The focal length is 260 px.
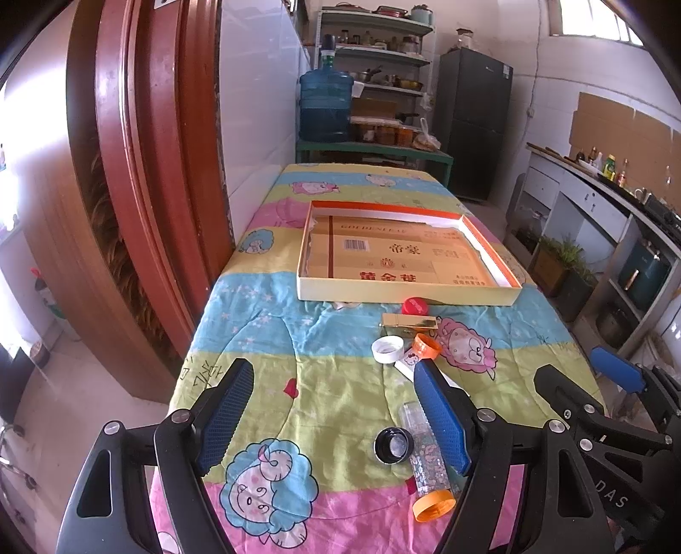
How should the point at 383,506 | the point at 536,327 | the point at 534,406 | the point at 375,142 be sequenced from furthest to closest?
1. the point at 375,142
2. the point at 536,327
3. the point at 534,406
4. the point at 383,506

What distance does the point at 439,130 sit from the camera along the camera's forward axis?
1.916m

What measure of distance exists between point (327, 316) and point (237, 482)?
190 mm

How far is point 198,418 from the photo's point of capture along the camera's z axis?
0.070 m

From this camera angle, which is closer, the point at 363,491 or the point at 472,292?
the point at 363,491

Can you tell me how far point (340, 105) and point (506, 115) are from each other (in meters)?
1.765

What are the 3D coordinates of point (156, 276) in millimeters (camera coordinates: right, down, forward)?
(-259, -23, 318)

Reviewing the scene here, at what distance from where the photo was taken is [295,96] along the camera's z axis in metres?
0.925

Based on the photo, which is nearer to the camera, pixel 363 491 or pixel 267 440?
pixel 363 491

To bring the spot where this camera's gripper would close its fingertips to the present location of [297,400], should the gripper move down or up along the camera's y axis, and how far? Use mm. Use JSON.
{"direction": "down", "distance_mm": 58}

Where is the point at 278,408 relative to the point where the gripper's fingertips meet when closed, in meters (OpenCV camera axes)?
(-0.048, 0.063, 0.073)

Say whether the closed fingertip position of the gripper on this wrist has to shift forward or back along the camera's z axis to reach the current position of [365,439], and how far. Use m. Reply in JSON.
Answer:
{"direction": "forward", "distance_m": 0.057}

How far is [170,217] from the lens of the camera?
0.883ft

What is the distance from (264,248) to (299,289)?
130 mm

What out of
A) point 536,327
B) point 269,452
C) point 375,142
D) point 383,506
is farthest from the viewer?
point 375,142

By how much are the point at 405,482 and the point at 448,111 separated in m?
2.487

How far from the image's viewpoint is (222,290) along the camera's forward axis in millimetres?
309

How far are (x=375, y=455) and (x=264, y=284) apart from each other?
0.234 metres

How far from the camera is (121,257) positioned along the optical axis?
0.316m

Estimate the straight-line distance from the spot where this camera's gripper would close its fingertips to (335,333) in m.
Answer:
0.138

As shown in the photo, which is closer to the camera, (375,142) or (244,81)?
(244,81)

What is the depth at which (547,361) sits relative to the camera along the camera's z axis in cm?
24.2

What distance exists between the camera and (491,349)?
0.259m

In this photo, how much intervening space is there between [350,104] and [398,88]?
1150 mm

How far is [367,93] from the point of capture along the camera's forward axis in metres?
1.914

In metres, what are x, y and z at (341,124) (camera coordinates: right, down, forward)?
(0.030, -0.836, 1.125)

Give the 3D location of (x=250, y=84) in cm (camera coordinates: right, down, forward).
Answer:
(-15.5, -37.7, 34.9)
